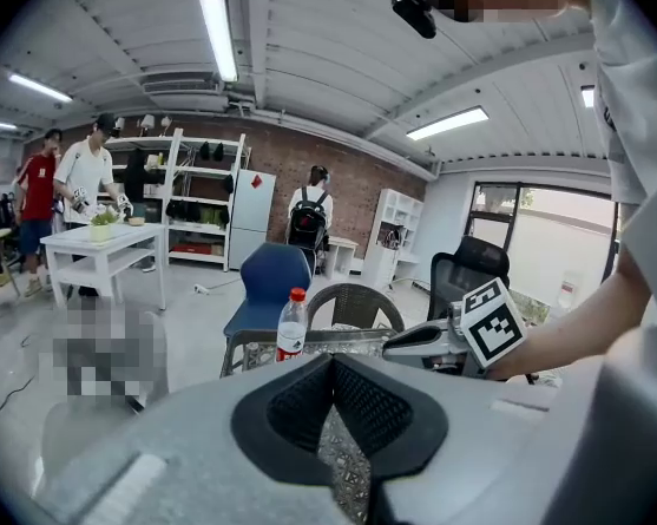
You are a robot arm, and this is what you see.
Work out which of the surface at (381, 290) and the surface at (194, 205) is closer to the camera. The surface at (194, 205).
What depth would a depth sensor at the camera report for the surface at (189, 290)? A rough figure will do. Roughly 177 cm.
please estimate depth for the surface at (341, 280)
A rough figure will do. Roughly 325 cm.
